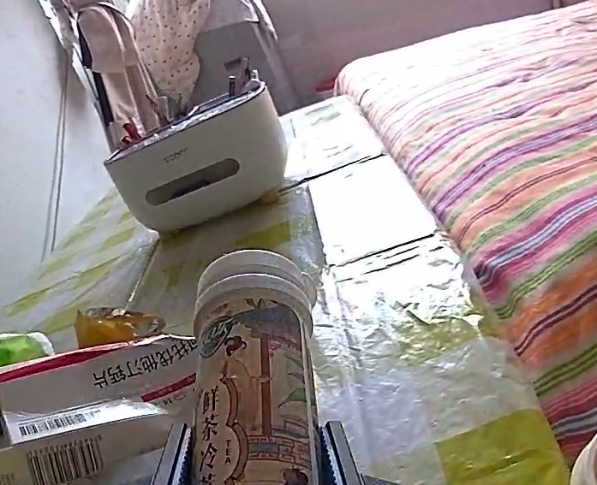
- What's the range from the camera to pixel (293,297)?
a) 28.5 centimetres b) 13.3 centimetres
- b
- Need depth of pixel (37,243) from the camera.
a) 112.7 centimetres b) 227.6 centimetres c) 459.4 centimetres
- a
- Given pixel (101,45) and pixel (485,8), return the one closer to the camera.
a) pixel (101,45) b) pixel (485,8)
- a
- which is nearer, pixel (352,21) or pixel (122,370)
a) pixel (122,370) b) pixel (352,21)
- a
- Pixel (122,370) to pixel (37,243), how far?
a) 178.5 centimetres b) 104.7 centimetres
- b
